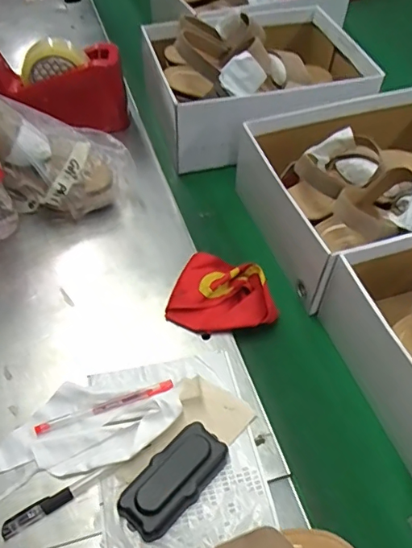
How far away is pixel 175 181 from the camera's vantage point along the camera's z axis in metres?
0.746

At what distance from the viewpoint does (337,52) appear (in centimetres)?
83.0

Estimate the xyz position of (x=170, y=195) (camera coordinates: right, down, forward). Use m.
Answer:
(-0.050, -0.109, 0.712)

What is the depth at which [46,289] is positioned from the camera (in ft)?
1.929

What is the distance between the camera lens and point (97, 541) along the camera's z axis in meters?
0.415

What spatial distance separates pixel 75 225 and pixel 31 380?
232mm

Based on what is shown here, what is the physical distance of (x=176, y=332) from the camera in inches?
22.00

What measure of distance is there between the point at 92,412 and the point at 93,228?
0.269 m

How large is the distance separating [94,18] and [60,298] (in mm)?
713

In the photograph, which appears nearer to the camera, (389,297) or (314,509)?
(314,509)

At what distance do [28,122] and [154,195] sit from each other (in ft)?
0.601

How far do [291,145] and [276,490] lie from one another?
0.444 meters

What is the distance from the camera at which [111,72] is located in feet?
2.423

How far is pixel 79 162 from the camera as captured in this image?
63.6 cm

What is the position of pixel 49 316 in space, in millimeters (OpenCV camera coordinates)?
(-181, 50, 568)

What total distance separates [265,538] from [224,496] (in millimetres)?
78

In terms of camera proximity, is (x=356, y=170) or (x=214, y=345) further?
(x=356, y=170)

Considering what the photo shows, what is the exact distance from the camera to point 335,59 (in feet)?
2.746

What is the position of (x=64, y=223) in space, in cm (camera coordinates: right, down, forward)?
(-18.8, -6.7, 66.5)

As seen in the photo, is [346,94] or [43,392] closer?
[43,392]

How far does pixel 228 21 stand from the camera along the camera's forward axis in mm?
789

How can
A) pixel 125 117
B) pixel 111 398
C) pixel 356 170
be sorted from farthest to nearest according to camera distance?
pixel 125 117, pixel 356 170, pixel 111 398

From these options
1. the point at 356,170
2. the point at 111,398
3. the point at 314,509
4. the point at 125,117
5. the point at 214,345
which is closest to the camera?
the point at 314,509
